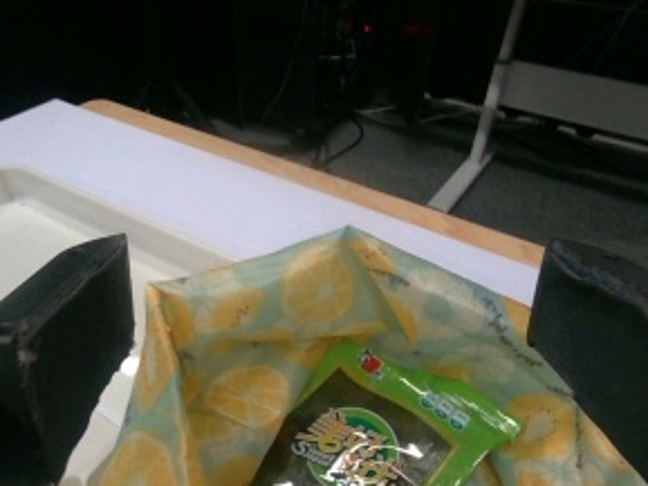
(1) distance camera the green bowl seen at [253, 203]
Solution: Not in frame
(2) At which pixel can you see the packet, and how far away, in millimetres?
Solution: [368, 442], 276 mm
